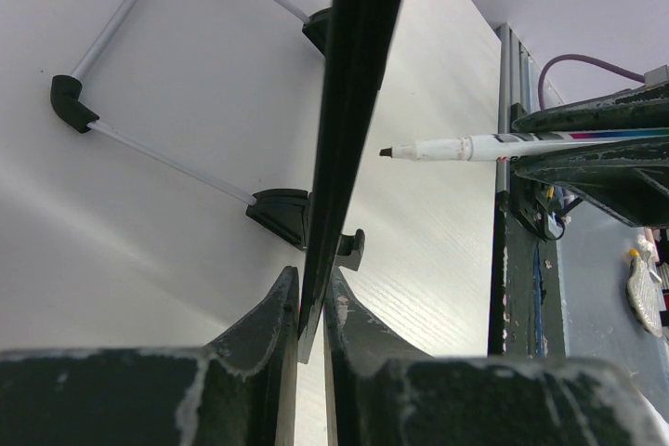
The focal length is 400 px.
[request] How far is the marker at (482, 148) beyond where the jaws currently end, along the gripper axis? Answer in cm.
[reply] 3.6 cm
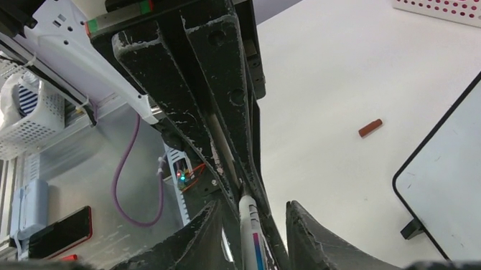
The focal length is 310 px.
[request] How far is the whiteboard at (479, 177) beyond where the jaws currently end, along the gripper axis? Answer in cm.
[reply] 12.1 cm
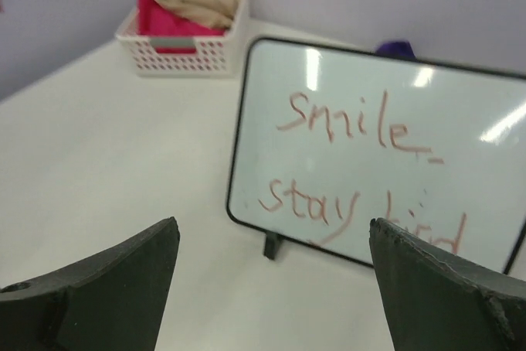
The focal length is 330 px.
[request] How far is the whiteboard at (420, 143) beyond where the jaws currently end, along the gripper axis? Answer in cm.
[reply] 14.3 cm
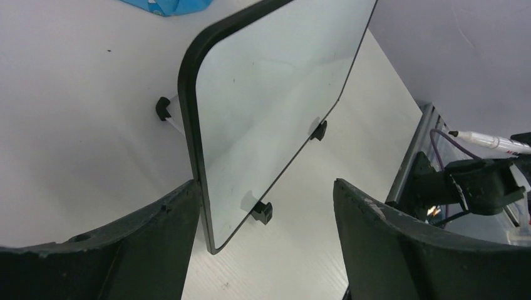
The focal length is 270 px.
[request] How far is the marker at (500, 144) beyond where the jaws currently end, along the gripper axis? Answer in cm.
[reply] 3.5 cm
